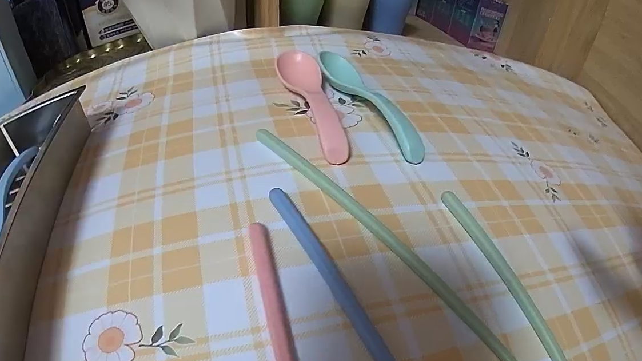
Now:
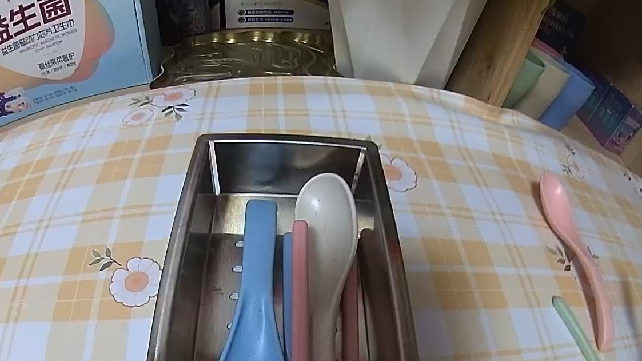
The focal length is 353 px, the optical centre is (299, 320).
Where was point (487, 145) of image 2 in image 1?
[248, 56]
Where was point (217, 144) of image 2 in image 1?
[5, 125]
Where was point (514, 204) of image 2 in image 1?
[250, 86]
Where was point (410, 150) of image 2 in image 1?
[162, 83]
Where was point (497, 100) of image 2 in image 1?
[272, 22]
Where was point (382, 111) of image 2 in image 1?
[151, 66]
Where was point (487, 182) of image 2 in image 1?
[227, 80]
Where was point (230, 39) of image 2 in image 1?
[92, 55]
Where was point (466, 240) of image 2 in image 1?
[172, 123]
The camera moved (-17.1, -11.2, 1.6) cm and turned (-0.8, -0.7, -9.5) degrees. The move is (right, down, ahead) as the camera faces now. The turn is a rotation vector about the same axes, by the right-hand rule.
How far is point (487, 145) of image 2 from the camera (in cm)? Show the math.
Same point in image 1: (248, 56)
Lens distortion: too large to triangulate
Depth ≈ 25.1 cm
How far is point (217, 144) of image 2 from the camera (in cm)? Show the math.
Same point in image 1: (5, 125)
Lens distortion: too large to triangulate
Depth ≈ 16.6 cm
